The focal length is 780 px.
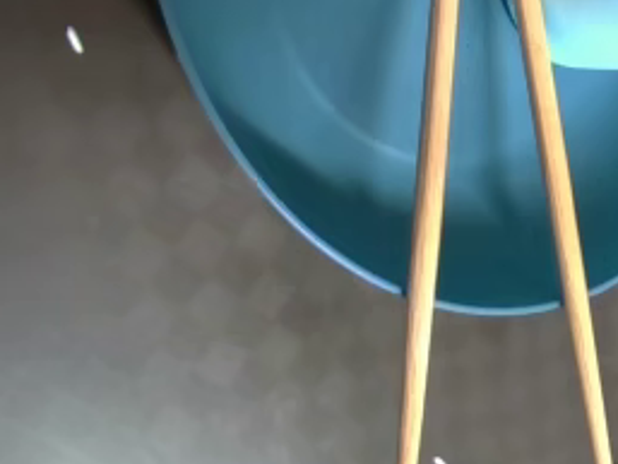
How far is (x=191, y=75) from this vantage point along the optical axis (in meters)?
0.18

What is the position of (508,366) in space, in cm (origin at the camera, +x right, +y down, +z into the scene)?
(7.3, 4.9, 27.7)

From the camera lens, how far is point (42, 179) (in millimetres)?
215

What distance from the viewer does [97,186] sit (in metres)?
0.22

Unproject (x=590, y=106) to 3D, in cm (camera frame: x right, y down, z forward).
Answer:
(10.0, -4.4, 27.1)

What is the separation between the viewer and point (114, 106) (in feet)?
0.72

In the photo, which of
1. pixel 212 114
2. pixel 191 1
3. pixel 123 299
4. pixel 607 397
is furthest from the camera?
pixel 607 397

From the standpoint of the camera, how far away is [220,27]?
8.60 inches

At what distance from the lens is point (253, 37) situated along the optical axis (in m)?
0.23

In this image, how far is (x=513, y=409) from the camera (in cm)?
28.0

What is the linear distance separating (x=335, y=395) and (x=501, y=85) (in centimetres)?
11.8

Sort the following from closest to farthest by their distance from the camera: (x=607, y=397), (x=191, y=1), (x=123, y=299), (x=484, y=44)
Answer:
1. (x=191, y=1)
2. (x=123, y=299)
3. (x=484, y=44)
4. (x=607, y=397)

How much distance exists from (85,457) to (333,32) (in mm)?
142

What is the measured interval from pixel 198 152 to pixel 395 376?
9.7 centimetres

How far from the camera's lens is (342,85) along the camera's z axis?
0.24 meters

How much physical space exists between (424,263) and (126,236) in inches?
3.28

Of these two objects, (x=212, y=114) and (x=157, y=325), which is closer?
(x=212, y=114)

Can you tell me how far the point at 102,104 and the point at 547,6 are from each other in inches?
5.13

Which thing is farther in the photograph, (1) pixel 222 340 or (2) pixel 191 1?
(1) pixel 222 340

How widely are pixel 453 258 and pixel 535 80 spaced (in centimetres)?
5.8

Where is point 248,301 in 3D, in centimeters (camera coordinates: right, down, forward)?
(-1.7, 2.1, 23.8)

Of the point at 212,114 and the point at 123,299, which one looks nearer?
the point at 212,114

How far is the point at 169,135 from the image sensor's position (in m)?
0.23
